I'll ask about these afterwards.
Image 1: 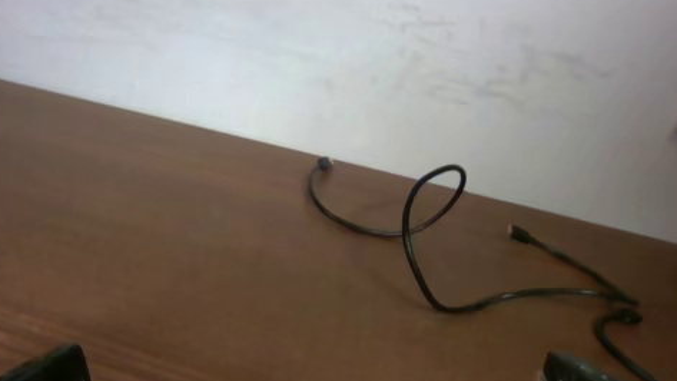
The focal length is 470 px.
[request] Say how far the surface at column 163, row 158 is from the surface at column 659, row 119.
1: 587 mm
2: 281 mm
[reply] 1
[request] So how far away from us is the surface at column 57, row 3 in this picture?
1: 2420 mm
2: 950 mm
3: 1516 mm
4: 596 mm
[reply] 4
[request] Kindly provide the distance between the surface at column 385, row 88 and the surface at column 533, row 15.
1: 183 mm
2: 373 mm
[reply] 1
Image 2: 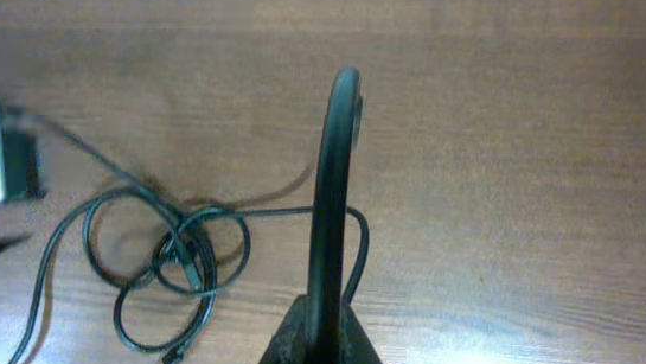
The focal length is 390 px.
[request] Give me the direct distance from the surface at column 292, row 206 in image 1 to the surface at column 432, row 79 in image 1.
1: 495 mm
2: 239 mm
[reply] 2
